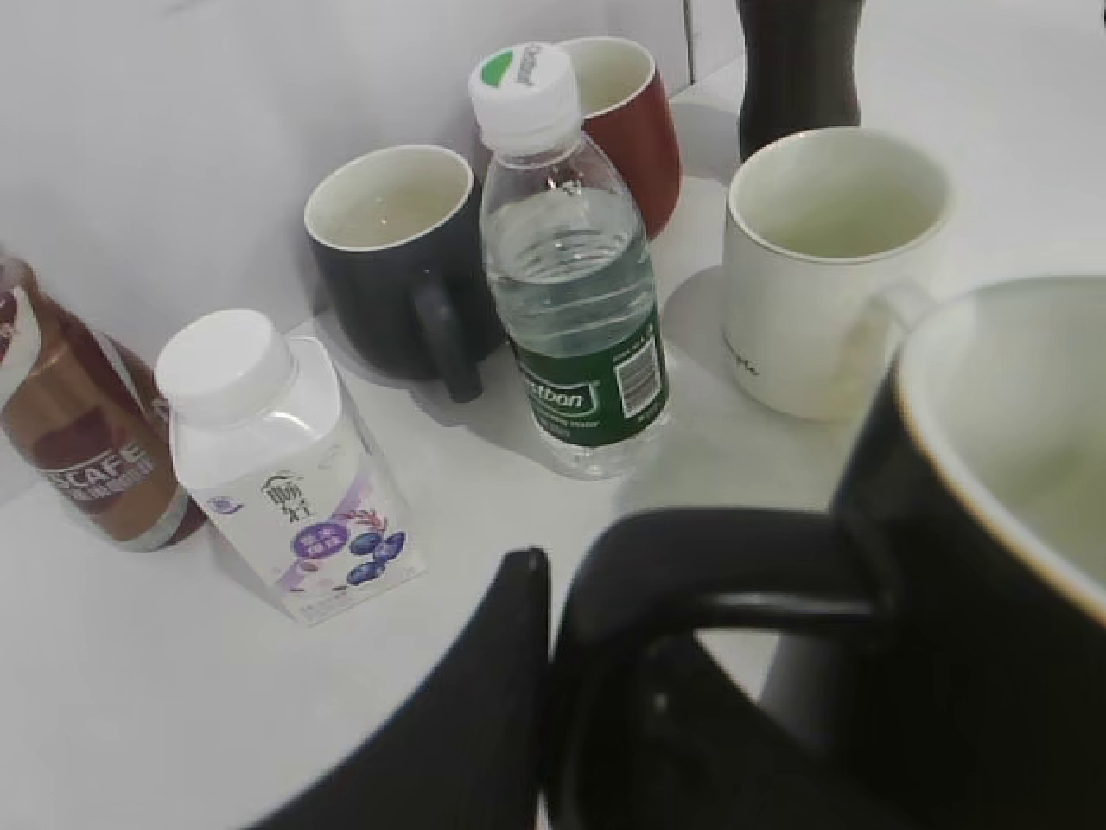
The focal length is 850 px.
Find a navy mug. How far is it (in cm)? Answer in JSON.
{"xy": [394, 251], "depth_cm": 35.3}
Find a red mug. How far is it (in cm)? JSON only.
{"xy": [622, 121], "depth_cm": 40.9}
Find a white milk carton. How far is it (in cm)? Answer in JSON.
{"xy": [286, 457], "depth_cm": 27.6}
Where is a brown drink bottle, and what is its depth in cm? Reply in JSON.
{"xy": [78, 434], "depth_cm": 32.3}
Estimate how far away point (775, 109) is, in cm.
43.6
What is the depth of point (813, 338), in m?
0.33
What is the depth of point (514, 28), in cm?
45.9
